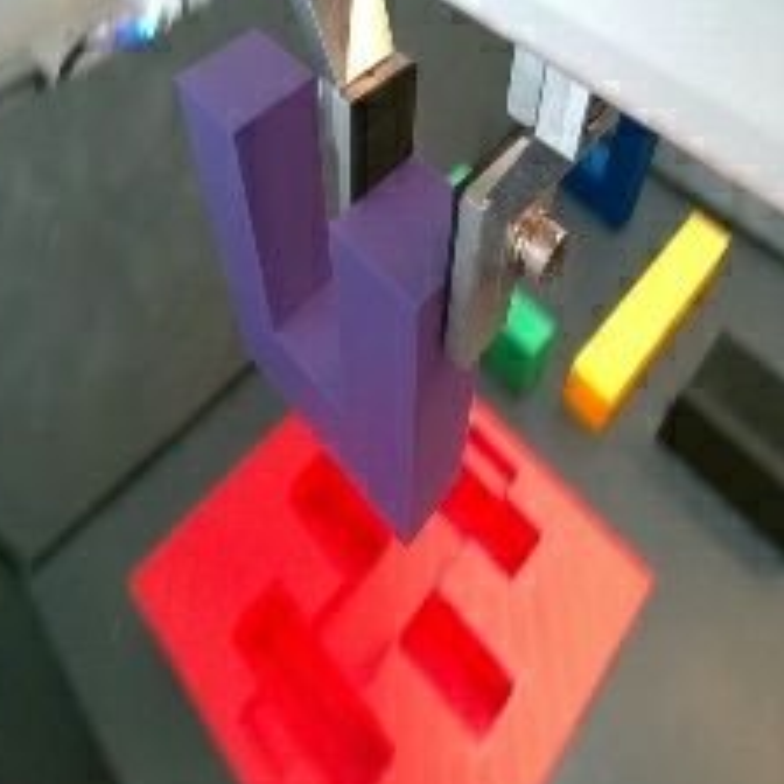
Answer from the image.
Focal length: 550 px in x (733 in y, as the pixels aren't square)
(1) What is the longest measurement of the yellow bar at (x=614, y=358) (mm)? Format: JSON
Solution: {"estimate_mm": 202}
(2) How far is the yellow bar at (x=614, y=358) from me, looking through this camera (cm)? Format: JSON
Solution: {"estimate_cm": 43.5}
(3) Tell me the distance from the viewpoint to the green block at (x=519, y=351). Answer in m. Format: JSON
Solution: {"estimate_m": 0.438}
